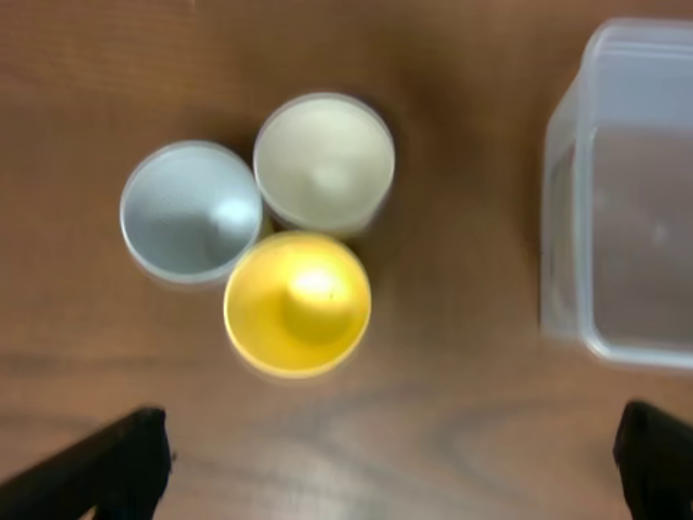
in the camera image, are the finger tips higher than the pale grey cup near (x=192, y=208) no
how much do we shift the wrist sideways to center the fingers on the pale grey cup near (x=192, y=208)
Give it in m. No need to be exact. left 0.12
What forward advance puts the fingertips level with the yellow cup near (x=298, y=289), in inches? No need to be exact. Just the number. 7
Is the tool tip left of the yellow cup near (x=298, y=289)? no
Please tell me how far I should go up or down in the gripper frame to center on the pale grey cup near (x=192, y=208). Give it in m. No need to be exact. down 0.03
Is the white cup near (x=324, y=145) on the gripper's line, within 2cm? no
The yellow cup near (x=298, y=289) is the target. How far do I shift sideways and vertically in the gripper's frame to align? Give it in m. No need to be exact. left 0.05; down 0.07
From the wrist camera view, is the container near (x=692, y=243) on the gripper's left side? no
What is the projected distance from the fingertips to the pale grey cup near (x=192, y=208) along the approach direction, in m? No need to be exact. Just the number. 0.22
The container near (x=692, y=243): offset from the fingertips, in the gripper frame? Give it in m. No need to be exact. right 0.22; down 0.06; forward 0.24
